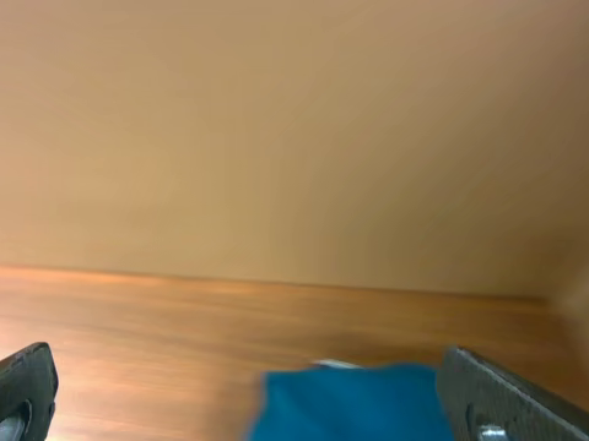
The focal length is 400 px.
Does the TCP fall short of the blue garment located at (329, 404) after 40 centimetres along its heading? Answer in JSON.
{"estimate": false}
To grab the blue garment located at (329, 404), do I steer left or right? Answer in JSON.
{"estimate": "right"}
